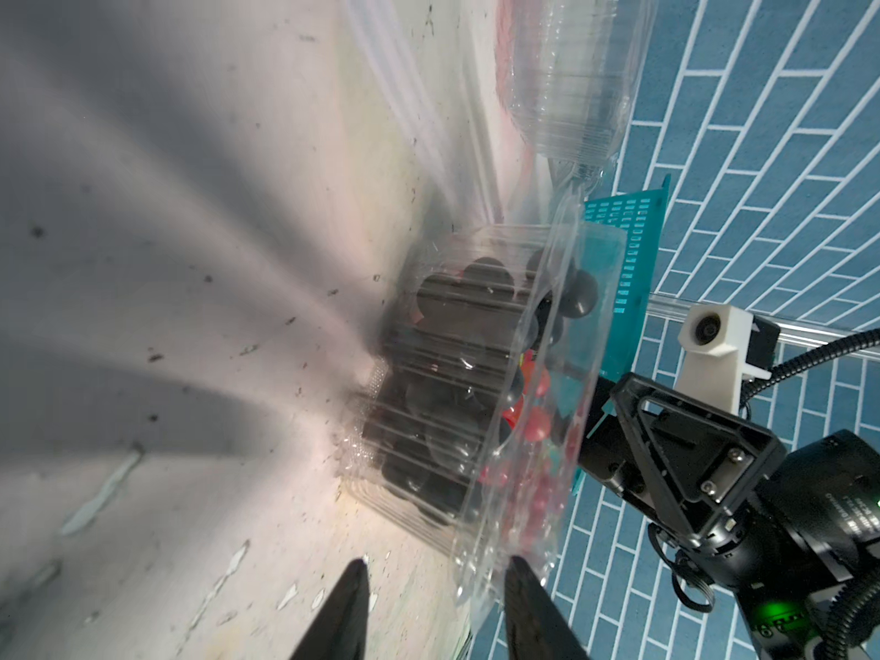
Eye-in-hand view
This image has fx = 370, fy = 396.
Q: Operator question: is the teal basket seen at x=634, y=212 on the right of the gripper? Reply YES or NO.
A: YES
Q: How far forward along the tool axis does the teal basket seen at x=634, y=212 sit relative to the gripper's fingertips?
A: 13.7in
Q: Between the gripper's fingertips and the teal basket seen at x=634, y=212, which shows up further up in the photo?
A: the teal basket seen at x=634, y=212
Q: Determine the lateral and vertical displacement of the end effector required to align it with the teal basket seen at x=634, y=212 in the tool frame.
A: right by 8.2in, then up by 1.4in
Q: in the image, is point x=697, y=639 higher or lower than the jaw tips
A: lower
